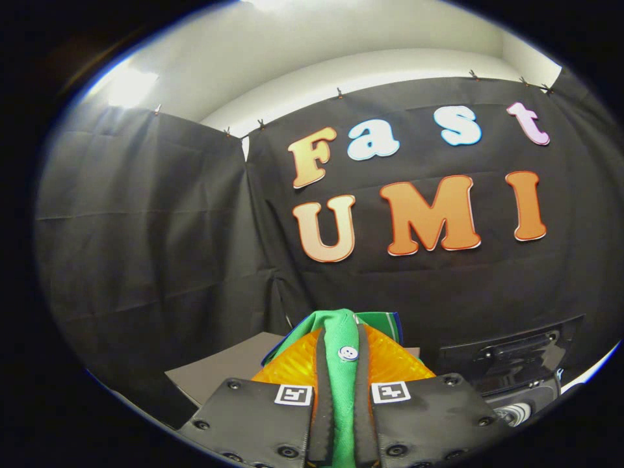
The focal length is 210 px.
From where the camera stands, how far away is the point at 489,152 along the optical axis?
0.598 meters

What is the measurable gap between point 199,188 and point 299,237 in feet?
2.048

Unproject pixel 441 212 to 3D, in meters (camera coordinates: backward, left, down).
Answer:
(-0.723, -0.504, -0.105)

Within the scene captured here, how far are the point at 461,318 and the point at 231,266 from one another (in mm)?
1123

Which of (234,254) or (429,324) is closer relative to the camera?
(429,324)

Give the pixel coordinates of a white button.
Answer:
[348,353]

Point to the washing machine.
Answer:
(509, 364)

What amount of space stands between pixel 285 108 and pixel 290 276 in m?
1.261

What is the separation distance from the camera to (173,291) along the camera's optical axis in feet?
2.520

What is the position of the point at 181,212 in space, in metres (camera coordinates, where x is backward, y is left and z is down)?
(-0.879, 0.632, -0.120)

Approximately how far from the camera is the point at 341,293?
1.010 meters

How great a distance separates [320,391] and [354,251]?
2.977 ft

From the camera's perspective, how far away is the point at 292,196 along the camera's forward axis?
1159 millimetres

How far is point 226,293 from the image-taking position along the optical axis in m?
0.976

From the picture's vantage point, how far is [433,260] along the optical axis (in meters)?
0.744

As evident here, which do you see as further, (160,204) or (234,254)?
(234,254)

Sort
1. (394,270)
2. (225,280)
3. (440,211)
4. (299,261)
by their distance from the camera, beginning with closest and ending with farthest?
1. (440,211)
2. (394,270)
3. (225,280)
4. (299,261)

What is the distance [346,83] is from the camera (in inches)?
40.22

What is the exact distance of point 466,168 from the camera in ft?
2.180
